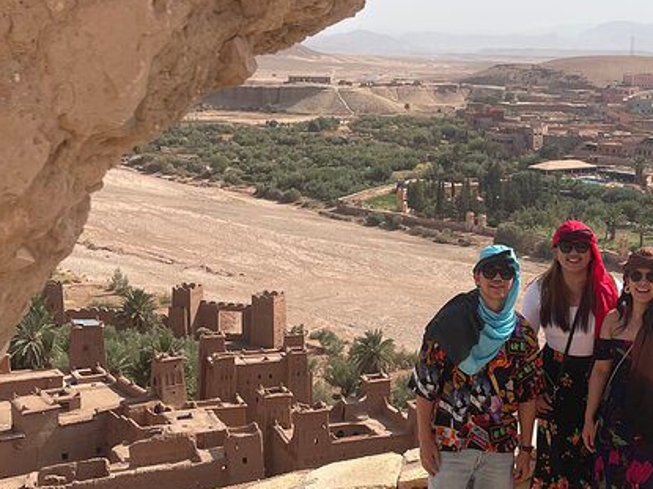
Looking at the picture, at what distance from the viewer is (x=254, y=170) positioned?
36.9m

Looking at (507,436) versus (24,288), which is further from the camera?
(507,436)

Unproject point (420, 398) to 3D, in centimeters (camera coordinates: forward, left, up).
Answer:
(373, -36, -58)

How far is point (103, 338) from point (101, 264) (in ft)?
32.7

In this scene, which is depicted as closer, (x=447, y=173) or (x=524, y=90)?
(x=447, y=173)

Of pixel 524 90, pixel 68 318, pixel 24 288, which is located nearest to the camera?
pixel 24 288

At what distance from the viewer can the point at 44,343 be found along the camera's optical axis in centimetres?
1264

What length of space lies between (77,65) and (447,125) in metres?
48.4

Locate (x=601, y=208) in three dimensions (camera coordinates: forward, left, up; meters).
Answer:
(26.39, -7.54, 0.98)

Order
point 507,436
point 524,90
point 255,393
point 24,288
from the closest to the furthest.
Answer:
point 24,288, point 507,436, point 255,393, point 524,90

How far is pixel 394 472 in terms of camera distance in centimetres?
532

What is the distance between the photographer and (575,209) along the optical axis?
26.6 meters

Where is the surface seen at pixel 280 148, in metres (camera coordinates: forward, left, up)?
(42.46, 1.77, 4.04)

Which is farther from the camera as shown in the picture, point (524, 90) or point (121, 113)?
point (524, 90)

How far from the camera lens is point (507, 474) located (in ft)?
12.2

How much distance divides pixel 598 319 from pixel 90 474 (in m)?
4.52

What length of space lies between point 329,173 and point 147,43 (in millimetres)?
33391

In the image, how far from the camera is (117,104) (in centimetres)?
235

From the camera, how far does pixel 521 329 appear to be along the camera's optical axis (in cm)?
369

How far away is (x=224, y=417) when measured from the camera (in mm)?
8666

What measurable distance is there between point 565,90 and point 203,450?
7209 centimetres

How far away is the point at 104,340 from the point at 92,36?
10180 mm

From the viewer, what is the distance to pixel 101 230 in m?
25.4
